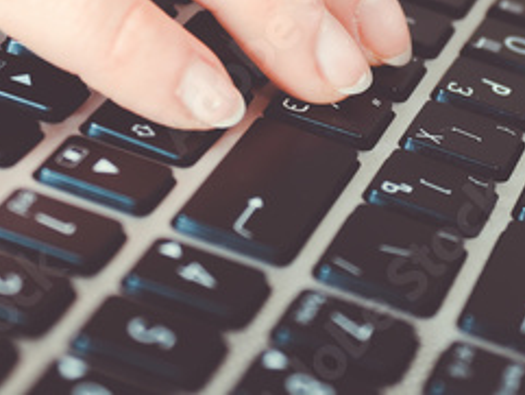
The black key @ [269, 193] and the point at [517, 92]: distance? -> 5.5 centimeters.
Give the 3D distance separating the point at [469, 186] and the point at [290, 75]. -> 3.4 centimeters.
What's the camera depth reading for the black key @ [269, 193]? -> 25.4 centimeters.
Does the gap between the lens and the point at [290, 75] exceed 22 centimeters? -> Yes.
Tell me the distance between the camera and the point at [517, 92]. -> 28.8 centimeters.
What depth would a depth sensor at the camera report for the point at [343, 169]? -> 26.3 centimeters.
